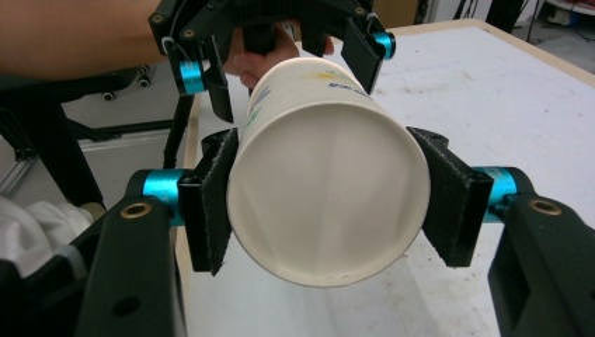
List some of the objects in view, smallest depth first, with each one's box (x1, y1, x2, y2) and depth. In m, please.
white cloth: [0, 195, 93, 277], 0.291 m
black metal stand: [10, 90, 102, 205], 0.410 m

